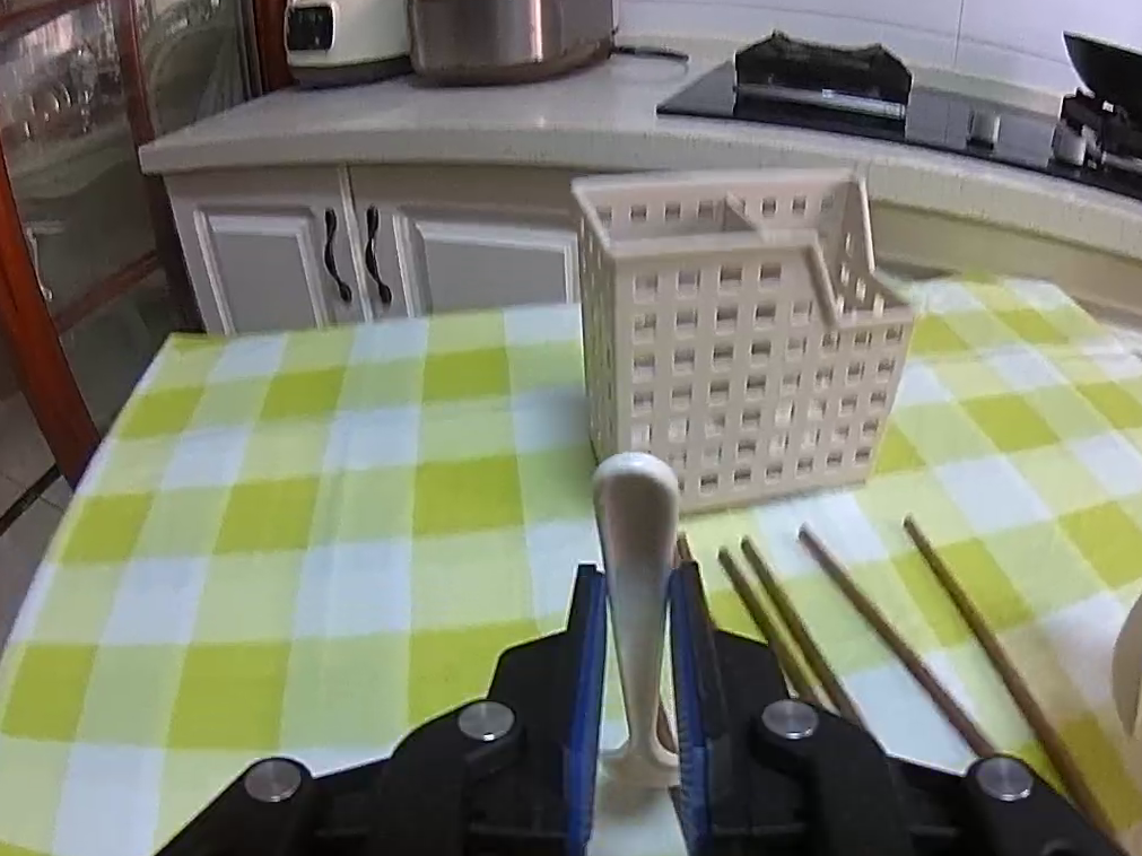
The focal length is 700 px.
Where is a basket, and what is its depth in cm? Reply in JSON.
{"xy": [739, 341], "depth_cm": 28.2}
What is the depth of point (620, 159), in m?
0.632
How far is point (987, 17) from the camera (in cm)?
90.1
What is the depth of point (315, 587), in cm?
29.8
